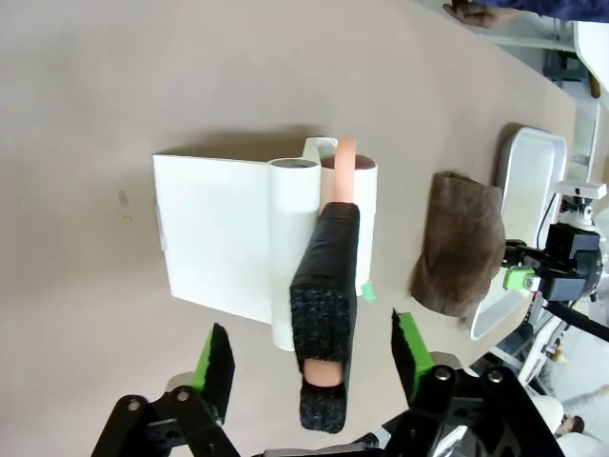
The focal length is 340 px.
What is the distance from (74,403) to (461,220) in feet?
1.38

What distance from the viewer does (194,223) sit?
20.6cm

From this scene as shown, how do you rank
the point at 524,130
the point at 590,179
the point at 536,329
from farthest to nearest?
the point at 536,329 → the point at 590,179 → the point at 524,130

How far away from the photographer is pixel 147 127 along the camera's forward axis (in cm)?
18.9

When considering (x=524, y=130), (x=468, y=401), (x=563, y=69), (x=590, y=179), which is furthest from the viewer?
(x=563, y=69)

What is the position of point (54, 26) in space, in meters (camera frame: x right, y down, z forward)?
(-0.150, -0.128, 0.129)

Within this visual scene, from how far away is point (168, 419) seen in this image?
0.09m

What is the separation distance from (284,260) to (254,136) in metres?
0.11

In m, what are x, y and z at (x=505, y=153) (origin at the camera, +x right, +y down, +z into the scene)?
(0.274, -0.130, 0.420)

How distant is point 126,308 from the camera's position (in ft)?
0.73

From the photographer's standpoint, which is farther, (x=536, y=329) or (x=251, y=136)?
(x=536, y=329)

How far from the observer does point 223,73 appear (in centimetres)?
20.3

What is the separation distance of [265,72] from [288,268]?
0.14 metres

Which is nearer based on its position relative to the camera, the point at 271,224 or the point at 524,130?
the point at 271,224

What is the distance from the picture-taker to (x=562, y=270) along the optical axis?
12.36 inches

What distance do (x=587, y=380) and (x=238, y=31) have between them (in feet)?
14.74

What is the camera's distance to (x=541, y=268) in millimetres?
327

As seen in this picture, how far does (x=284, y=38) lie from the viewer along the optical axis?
0.705ft

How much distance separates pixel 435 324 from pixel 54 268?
0.48 metres

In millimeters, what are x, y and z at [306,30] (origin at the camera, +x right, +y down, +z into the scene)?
(-3, -160, 222)

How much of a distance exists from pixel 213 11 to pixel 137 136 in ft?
0.31

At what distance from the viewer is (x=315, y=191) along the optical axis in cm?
16.4

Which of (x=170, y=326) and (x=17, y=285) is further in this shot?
(x=170, y=326)
